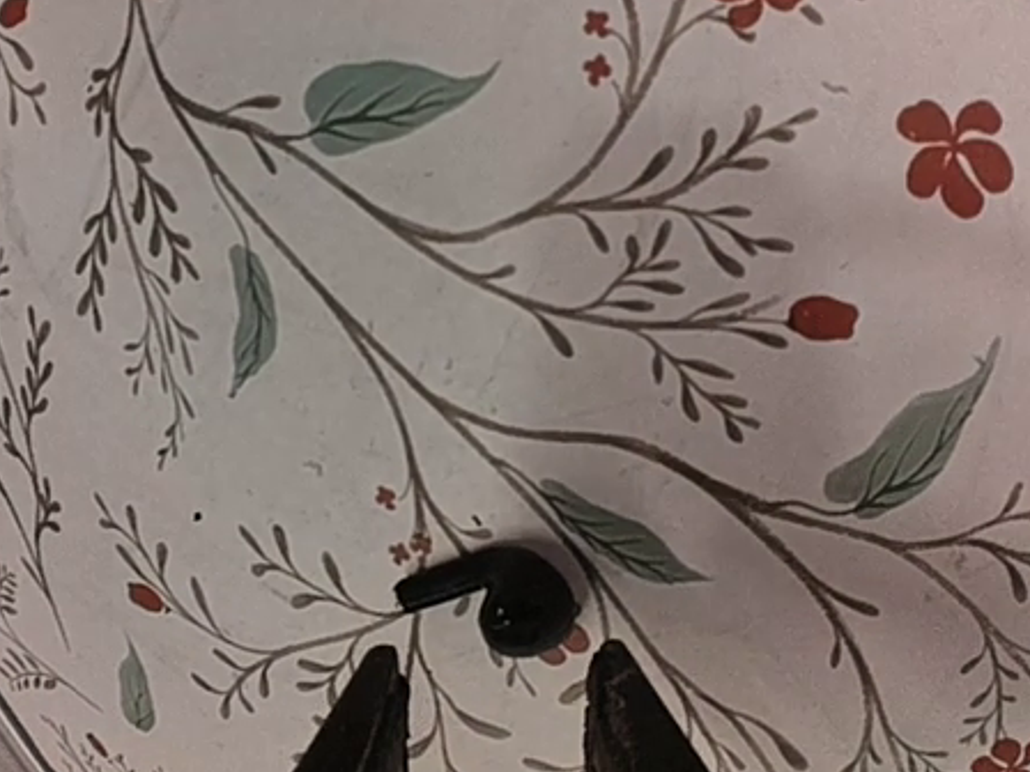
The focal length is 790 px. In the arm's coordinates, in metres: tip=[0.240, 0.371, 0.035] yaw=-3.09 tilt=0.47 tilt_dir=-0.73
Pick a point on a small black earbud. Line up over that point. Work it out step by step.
Small black earbud: pixel (529, 610)
Spot straight below the gripper: (545, 588)
Offset right in the image ≈ -0.002 m
Offset up in the image ≈ -0.004 m
Image right, in the arm's axes = (cos(yaw), sin(yaw)) = (cos(-3.09), sin(-3.09)) = (-0.999, -0.052)
Image up, in the arm's axes = (-sin(yaw), cos(yaw)) = (0.052, -0.999)
Move = offset right × image right + offset up × image up = -0.002 × (-0.999, -0.052) + (-0.004) × (0.052, -0.999) = (0.002, 0.004) m
New position = tip + move = (0.240, 0.371) + (0.002, 0.004) = (0.242, 0.375) m
Distance to move = √(0.002² + 0.004²) = 0.004 m
Lined up before the move (within 0.02 m)? 0.004 < 0.02, so yes
